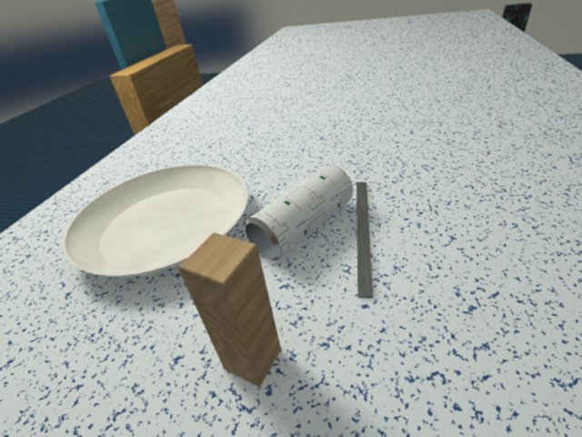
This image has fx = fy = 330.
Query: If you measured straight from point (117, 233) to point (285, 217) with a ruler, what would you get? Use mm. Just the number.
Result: 231
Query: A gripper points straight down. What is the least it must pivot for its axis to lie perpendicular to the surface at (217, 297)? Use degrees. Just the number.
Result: 90
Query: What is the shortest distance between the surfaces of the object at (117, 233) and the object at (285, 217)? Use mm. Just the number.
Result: 16
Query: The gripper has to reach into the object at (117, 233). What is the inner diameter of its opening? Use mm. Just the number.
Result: 214
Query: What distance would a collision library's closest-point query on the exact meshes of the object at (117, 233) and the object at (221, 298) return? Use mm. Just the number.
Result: 96
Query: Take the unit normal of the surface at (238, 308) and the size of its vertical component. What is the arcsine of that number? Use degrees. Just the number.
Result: 0
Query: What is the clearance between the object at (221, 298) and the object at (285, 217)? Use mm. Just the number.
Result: 80
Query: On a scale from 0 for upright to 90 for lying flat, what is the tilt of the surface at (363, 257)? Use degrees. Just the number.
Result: 90
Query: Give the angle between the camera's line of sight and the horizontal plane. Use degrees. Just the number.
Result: 38
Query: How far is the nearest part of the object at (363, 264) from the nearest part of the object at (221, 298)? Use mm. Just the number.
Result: 85
